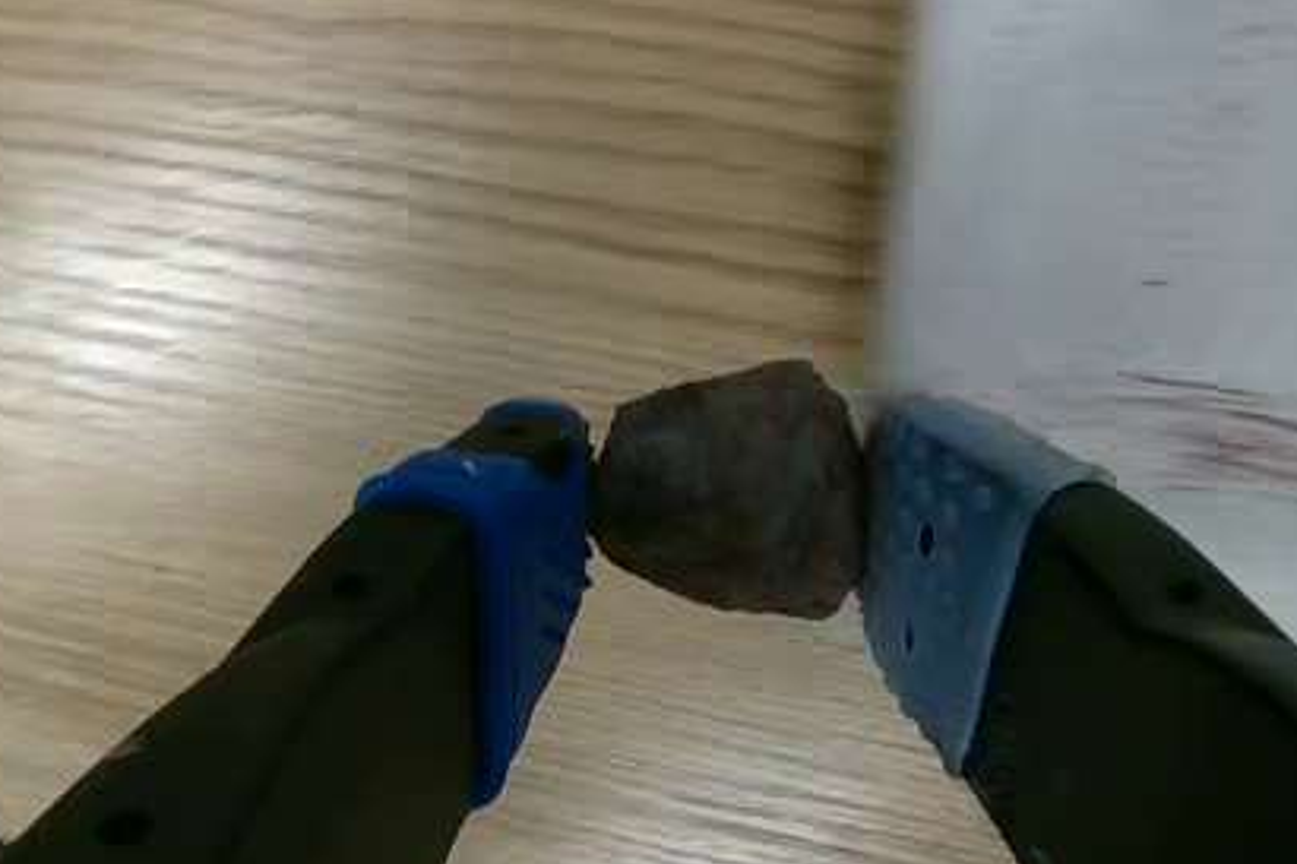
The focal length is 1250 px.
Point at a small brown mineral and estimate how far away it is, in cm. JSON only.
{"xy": [729, 476], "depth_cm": 12.8}
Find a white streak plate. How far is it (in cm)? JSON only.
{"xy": [1279, 159], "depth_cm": 9.4}
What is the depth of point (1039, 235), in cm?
10.2
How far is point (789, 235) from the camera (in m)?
0.123
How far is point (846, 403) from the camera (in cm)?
13.4
